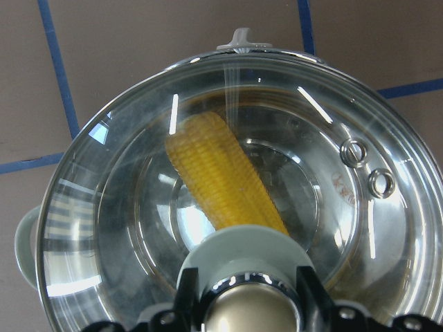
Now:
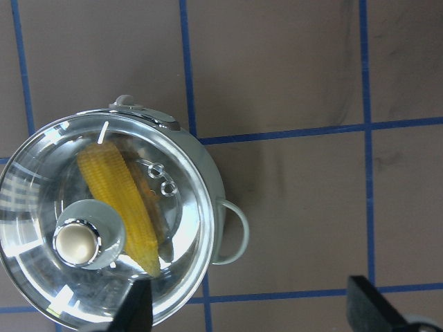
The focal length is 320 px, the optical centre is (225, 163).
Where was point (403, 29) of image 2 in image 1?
out of view
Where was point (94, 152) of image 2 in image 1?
[199, 132]
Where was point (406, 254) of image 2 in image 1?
out of view
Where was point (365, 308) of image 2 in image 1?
on the gripper
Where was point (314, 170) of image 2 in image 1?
out of view
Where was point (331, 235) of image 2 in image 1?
out of view
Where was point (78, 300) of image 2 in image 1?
out of view
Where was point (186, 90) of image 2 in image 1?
[302, 28]
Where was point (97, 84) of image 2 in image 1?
[163, 33]
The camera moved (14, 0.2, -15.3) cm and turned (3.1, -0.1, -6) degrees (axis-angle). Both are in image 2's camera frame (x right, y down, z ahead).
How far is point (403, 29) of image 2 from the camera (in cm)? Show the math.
Match in image 1: out of view, so can't triangulate
Depth by eye ≈ 43.1 cm
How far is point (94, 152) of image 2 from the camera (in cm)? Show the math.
Match in image 1: (199, 132)
Lens distortion: small
Corrected for the turn = (199, 132) rotated by (-3.1, 0.1, 6) degrees = (202, 147)
Disparity in x = 202 − 94 = 108 px
Pixels from centre = 202 − 225 = -23 px
Depth = (focal length × move right − pixels from centre × move ahead) ÷ disparity = (320 × 14 − (-23) × (-15.3)) ÷ 108 = (4480 − 351.9) ÷ 108 = 4128.1 ÷ 108 = 38.2 cm
